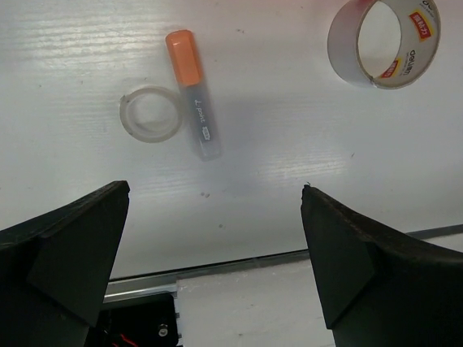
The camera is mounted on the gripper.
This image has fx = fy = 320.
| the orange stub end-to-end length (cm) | 4.6 |
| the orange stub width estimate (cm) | 2.3 |
